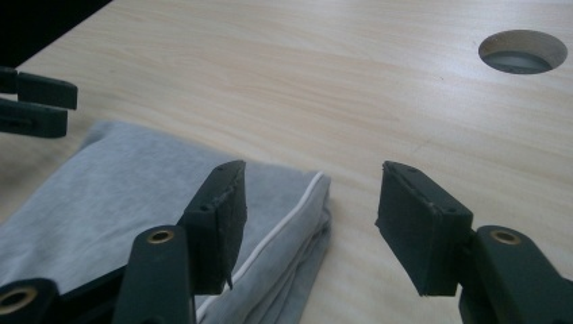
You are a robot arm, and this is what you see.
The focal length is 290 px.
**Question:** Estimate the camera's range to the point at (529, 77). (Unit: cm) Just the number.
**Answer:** 19.0

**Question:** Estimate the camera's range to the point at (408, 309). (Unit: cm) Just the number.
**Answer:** 13.3

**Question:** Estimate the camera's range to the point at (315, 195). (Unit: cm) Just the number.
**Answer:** 15.1

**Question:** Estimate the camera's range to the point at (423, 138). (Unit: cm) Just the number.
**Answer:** 18.3

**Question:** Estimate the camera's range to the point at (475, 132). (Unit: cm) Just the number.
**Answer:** 17.7

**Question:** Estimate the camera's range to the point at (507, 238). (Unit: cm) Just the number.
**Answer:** 6.4

